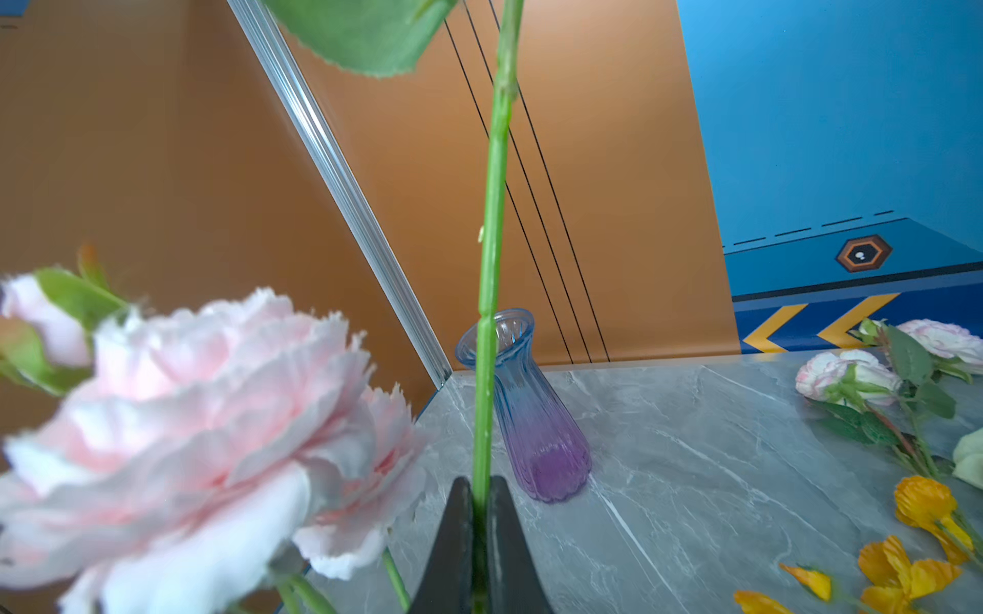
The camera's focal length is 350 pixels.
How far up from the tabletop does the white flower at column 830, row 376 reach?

54 mm.

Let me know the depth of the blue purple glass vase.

420 mm.

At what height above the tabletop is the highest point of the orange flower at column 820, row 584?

92 mm.

